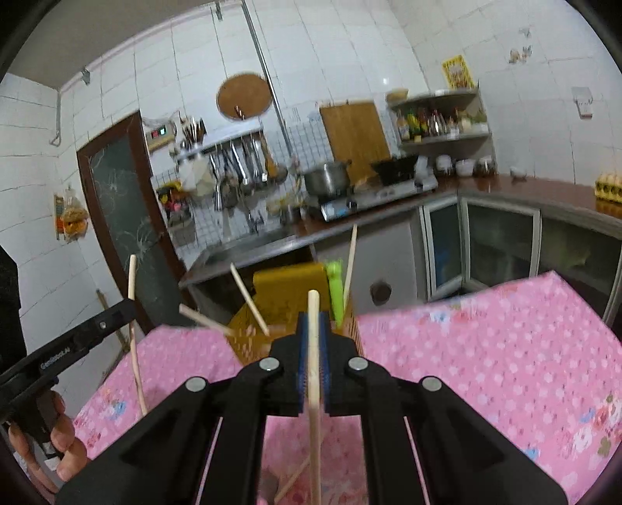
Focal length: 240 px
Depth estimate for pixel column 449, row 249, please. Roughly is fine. Close to 1.27 meters.
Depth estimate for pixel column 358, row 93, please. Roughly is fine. Close to 1.46 meters.
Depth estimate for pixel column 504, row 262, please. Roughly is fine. Close to 1.00 meters.
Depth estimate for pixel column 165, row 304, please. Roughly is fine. Close to 1.58 meters.
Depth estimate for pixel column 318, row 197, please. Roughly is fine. Close to 1.28 meters.
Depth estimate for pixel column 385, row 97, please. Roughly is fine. Close to 1.50 meters.
